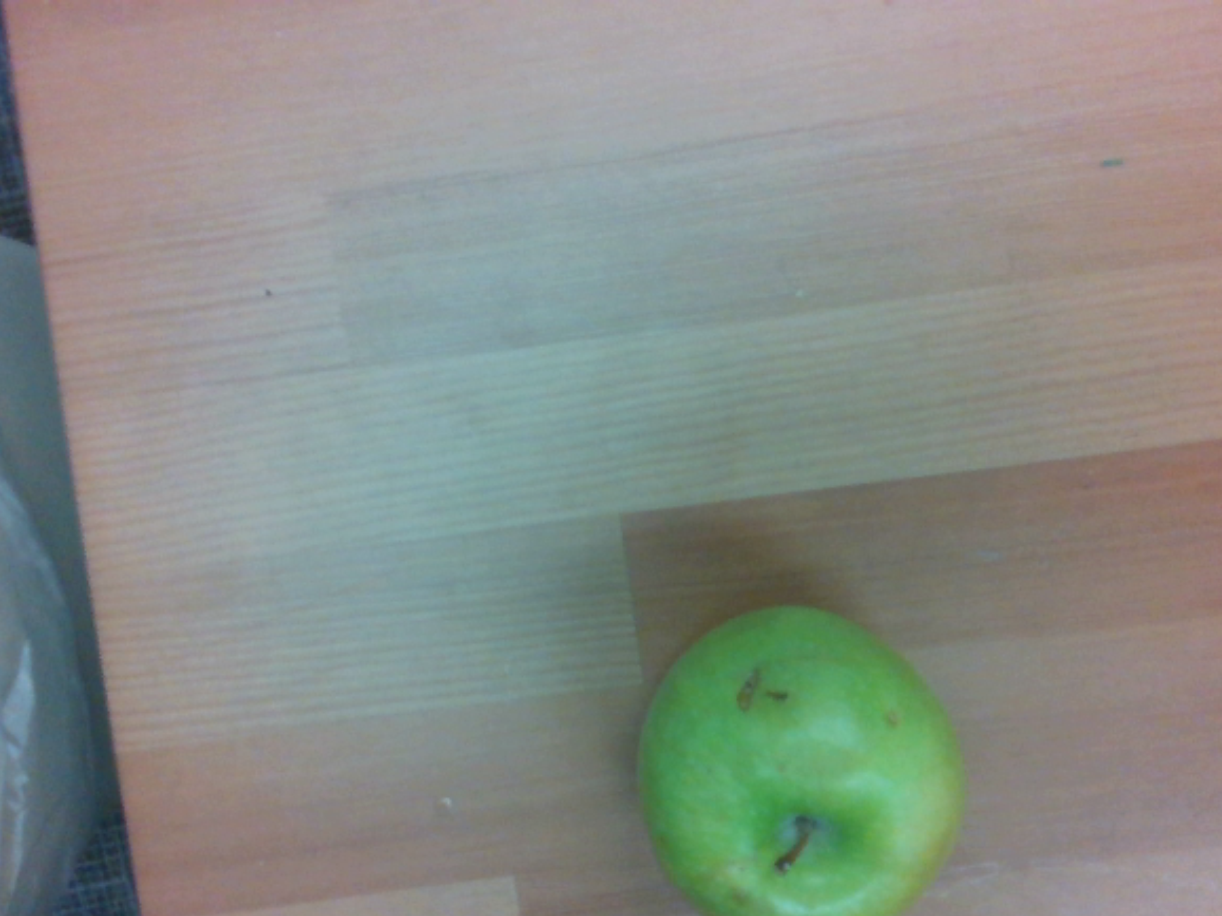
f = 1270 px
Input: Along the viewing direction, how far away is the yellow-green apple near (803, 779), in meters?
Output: 0.248 m
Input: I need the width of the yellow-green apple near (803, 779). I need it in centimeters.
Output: 6.6 cm
